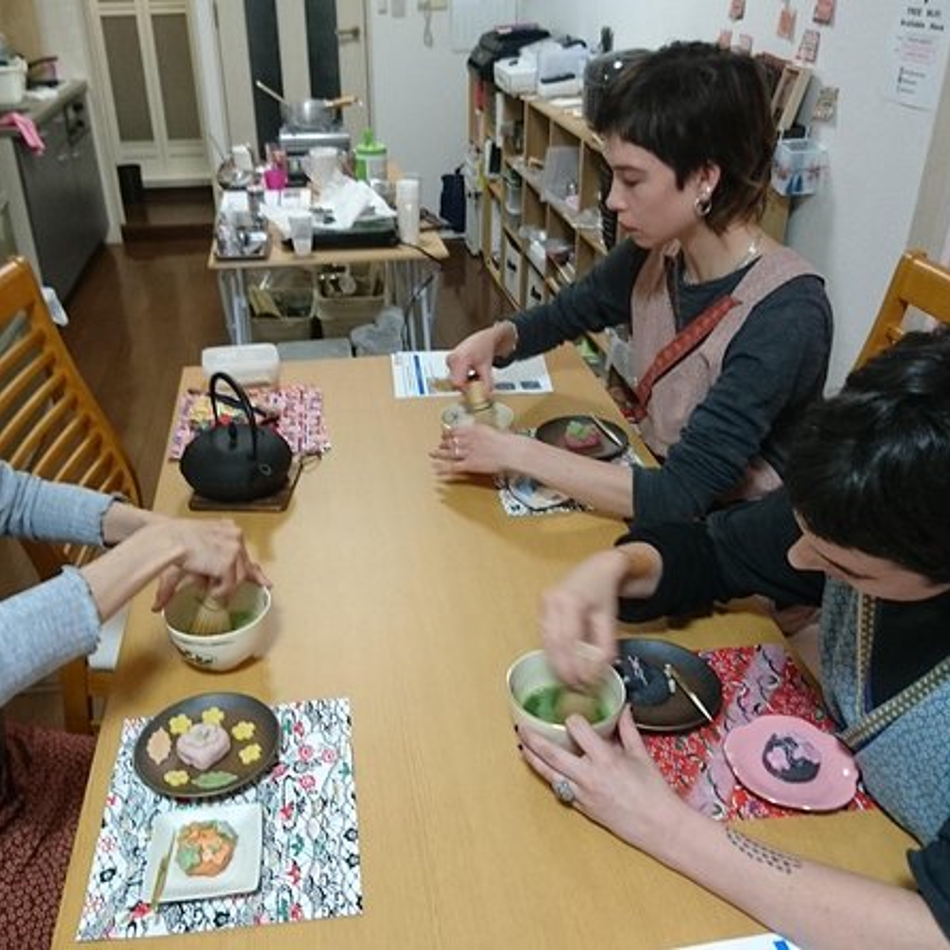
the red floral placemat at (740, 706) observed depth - 1229 millimeters.
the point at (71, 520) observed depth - 1502 millimeters.
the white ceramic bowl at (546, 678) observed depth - 1223 millimeters.
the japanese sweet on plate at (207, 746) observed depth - 1151 millimeters.
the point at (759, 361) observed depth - 1523 millimeters.
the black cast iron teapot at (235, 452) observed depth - 1536 millimeters.
